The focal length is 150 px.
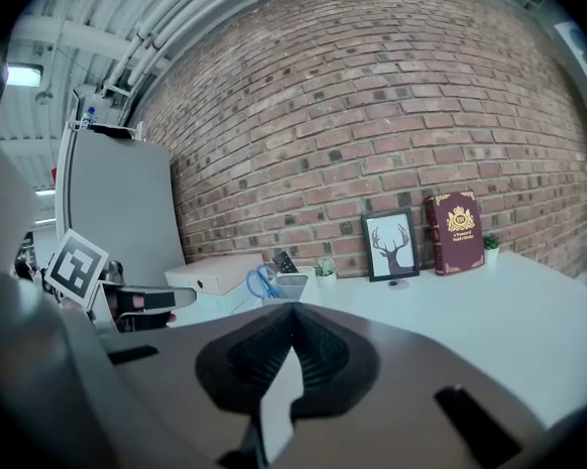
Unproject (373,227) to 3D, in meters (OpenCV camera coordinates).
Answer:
(0.242, -0.020, 0.429)

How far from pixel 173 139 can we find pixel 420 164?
1261mm

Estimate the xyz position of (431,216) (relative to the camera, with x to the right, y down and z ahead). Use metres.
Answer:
(0.394, -0.049, 0.348)

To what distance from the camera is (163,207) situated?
24.63 inches

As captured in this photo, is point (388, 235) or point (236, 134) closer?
point (388, 235)

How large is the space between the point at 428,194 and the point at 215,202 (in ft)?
2.717

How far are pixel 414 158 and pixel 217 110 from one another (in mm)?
861

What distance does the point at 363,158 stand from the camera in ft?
1.381

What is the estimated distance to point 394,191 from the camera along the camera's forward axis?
1.335 ft

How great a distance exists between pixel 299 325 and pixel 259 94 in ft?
2.526

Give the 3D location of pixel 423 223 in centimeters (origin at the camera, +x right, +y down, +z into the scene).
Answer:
(40.1, -3.1, 38.9)

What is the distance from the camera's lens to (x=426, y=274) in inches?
14.29

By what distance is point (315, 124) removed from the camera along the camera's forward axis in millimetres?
447

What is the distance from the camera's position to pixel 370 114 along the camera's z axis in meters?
0.381

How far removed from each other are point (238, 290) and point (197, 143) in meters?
0.758

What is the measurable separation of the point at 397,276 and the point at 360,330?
0.438 m

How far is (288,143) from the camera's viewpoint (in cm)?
48.9

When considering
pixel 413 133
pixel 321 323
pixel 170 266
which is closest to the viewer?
pixel 321 323

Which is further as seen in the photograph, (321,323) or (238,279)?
(238,279)

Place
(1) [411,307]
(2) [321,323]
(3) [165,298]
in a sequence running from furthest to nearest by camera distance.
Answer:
(1) [411,307]
(3) [165,298]
(2) [321,323]

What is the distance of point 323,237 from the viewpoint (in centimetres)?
51.0

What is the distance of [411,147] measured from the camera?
0.362 metres
